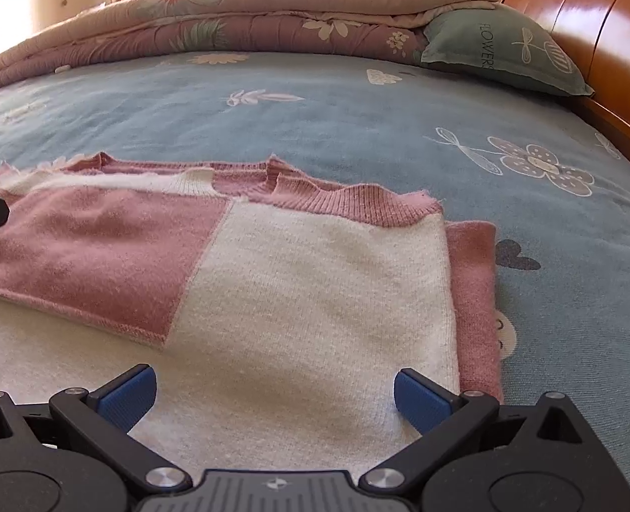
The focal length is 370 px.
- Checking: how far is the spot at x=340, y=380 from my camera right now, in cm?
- Around 15.3 cm
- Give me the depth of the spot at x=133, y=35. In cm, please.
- Around 86.5 cm
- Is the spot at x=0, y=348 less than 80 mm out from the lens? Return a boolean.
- False
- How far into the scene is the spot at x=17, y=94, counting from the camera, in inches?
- Around 27.0 in
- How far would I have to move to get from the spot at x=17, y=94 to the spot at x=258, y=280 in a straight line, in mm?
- Around 1011 mm
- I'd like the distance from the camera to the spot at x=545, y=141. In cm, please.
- Around 48.9 cm
